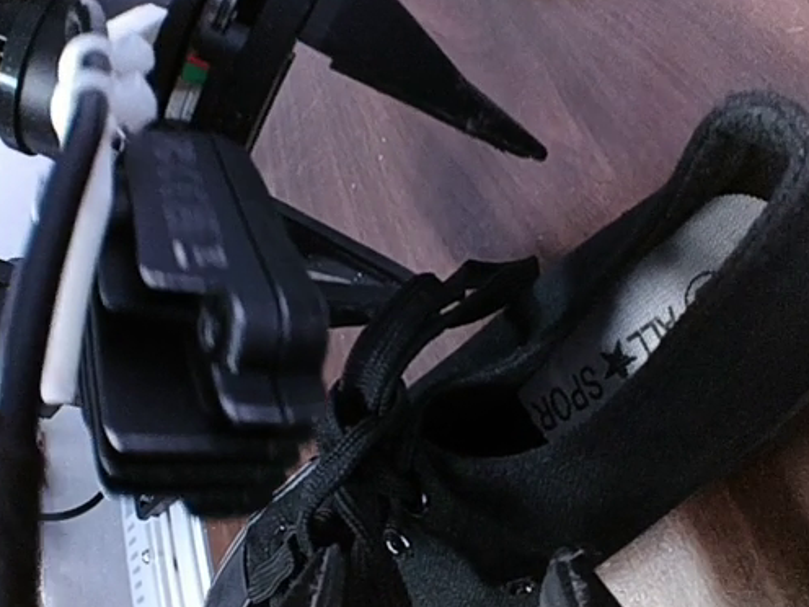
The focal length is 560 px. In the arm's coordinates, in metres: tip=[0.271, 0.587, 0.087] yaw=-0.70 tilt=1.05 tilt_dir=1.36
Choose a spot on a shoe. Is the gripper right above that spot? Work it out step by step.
Shoe: pixel (627, 421)
Going straight down, the gripper lands at: (446, 572)
Offset right in the image ~ 0.034 m
Offset up in the image ~ 0.025 m
Image right, in the arm's axes = (cos(yaw), sin(yaw)) = (cos(-0.70), sin(-0.70)) = (0.765, -0.644)
Image up, in the arm's axes = (-sin(yaw), cos(yaw)) = (0.644, 0.765)
Move = offset right * image right + offset up * image up = 0.034 * (0.765, -0.644) + 0.025 * (0.644, 0.765) = (0.042, -0.003) m
Goal = tip + move = (0.271, 0.587) + (0.042, -0.003) = (0.313, 0.584) m
Length of the move = sqrt(0.042**2 + (-0.003)**2) = 0.042 m
Lined up (within 0.02 m)? 0.042 >= 0.02, so no
